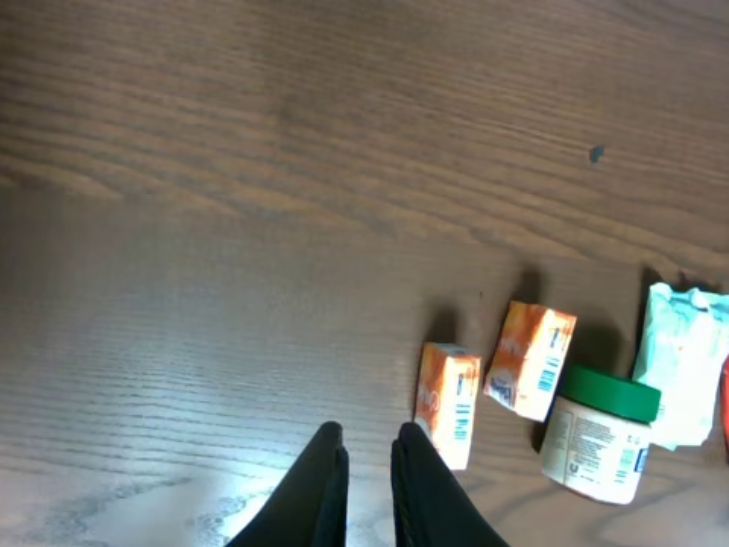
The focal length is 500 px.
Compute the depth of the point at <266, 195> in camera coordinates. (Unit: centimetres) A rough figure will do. 34
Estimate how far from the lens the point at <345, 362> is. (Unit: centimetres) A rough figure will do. 35
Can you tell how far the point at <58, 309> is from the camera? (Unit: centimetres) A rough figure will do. 31
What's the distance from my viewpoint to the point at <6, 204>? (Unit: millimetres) 302
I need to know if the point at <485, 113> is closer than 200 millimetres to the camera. no
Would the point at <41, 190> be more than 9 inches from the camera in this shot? yes
